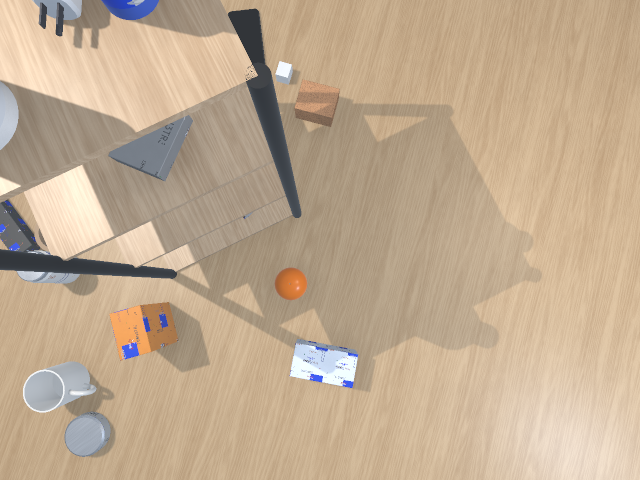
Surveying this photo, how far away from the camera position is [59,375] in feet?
2.967

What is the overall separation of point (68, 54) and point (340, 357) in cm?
73.5

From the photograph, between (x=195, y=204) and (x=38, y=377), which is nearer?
(x=195, y=204)

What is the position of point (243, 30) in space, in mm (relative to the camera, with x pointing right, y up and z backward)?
(-182, 498, -1076)

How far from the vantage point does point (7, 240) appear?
990 millimetres

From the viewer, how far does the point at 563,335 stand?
1015 mm

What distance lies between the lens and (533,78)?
1.076 m

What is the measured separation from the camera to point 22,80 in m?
0.358

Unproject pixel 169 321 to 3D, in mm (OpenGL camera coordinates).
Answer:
(-327, -177, -985)

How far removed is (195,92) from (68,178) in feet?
1.036

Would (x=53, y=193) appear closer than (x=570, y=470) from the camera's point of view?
Yes

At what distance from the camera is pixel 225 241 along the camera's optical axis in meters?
1.022

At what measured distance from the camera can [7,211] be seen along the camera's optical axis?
998 mm

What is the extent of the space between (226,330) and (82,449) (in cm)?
38.0

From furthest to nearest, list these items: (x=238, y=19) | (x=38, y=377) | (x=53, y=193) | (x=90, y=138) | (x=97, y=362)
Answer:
1. (x=238, y=19)
2. (x=97, y=362)
3. (x=38, y=377)
4. (x=53, y=193)
5. (x=90, y=138)

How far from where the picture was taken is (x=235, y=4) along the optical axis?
1091 millimetres

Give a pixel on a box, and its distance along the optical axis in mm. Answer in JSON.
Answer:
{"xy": [316, 103], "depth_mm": 1004}

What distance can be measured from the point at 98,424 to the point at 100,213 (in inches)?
23.68
